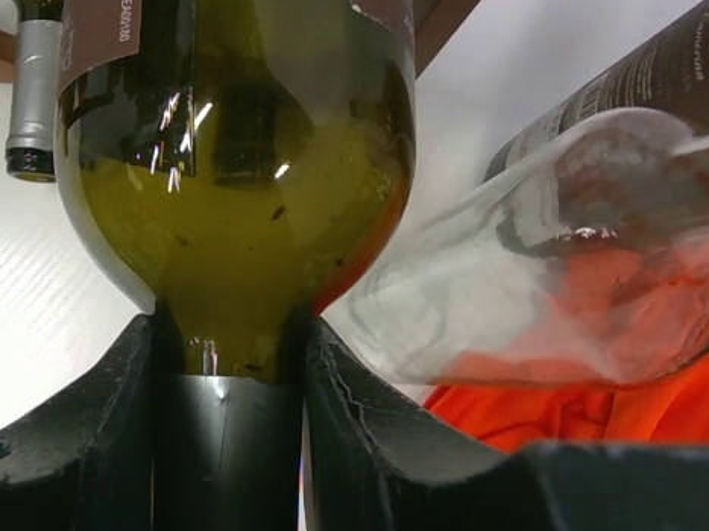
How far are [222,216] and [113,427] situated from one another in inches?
1.65

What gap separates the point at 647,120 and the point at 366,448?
11.3cm

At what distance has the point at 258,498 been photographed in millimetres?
114

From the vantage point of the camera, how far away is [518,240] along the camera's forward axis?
0.160 m

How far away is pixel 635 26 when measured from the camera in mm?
404

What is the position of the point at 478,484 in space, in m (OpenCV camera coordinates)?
(0.007, 0.013, 0.040)

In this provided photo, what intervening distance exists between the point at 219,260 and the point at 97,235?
24mm

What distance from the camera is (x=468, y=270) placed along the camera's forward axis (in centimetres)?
17.9

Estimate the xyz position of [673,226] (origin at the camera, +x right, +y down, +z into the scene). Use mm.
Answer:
(60, -8, 138)

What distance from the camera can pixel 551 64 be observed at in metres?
0.385

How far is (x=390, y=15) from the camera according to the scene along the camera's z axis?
0.122 m

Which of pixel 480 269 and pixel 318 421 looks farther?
pixel 480 269

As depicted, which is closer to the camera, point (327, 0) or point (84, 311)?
point (327, 0)

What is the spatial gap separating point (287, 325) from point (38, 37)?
22.1 centimetres

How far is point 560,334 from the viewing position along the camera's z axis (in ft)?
0.555

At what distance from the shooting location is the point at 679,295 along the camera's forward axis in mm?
145

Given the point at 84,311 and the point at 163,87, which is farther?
the point at 84,311
